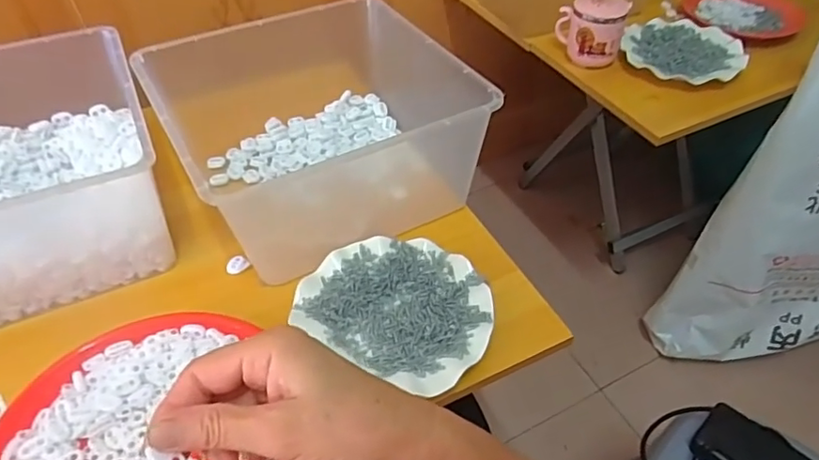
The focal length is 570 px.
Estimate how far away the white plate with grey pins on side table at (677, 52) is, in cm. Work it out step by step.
Opposite edges: (621, 39), (748, 62)
Actual size ≈ 19.9 cm
Size in pixels = sqrt((748 - 621)^2 + (62 - 39)^2) = 129 px
Depth = focal length * actual size / size in pixels = 570 * 19.9 / 129 = 87.9 cm
